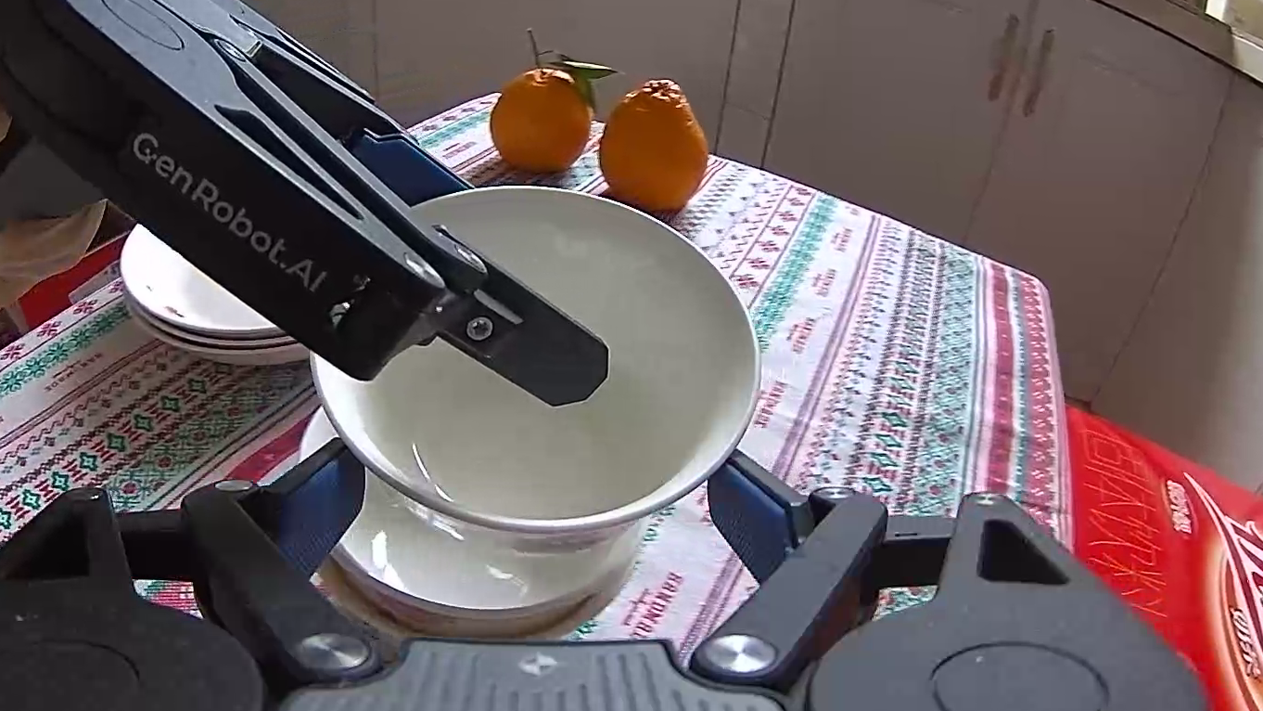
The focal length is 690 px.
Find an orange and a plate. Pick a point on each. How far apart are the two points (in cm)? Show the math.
Orange: pixel (651, 151), depth ≈ 47.7 cm
Plate: pixel (172, 286), depth ≈ 37.0 cm
Difference across the image ≈ 31.2 cm
Depth difference = 47.7 - 37.0 = 10.7 cm
Total distance = √(difference across the image² + depth difference²) = √(31.2² + 10.7²) = 33.0 cm
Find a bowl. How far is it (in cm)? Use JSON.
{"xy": [476, 449], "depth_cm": 17.1}
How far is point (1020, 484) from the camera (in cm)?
30.0
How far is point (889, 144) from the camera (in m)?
1.011
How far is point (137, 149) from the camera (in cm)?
8.0
